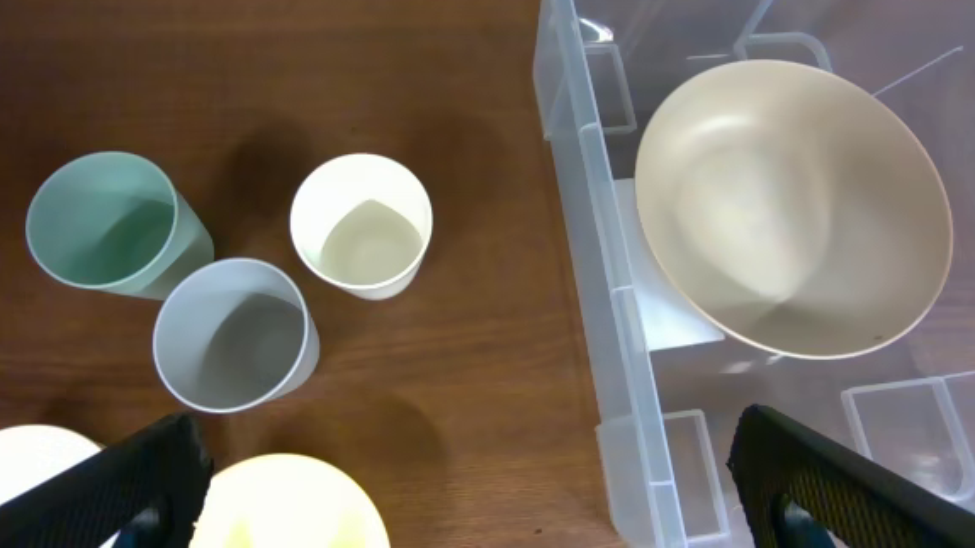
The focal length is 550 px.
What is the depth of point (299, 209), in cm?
30.3
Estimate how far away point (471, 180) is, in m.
0.403
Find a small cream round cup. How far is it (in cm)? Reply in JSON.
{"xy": [362, 177], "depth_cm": 32.7}
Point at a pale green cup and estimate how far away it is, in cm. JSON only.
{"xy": [118, 234], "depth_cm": 34.9}
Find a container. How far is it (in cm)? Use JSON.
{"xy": [887, 11], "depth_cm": 38.9}
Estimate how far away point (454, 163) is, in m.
0.406
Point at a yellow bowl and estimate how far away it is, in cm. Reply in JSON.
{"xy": [797, 223], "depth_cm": 38.2}
